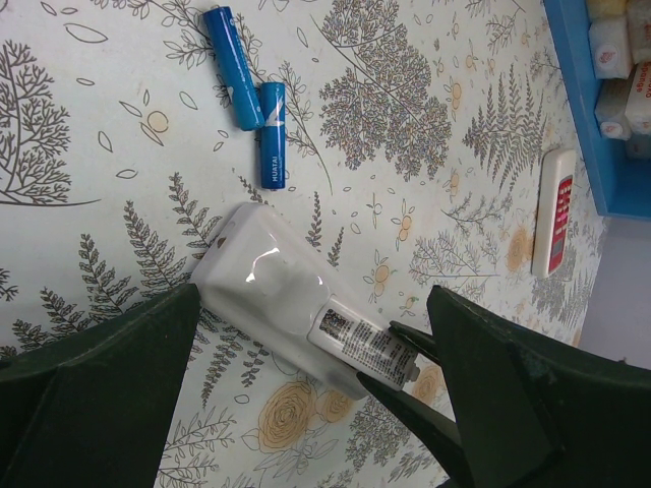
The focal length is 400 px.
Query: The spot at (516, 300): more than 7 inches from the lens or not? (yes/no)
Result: Yes
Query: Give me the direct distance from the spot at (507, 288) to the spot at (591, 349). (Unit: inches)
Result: Around 16.8 inches
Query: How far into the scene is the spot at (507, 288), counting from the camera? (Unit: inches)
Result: Around 15.5 inches
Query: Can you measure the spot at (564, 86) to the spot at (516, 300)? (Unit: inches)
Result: Around 8.7 inches
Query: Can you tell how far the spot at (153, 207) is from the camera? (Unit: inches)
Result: Around 5.7 inches
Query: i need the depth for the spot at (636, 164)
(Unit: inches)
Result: Around 22.3 inches
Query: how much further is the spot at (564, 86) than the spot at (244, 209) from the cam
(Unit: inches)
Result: Around 9.0 inches
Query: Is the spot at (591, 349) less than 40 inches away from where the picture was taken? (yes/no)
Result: Yes
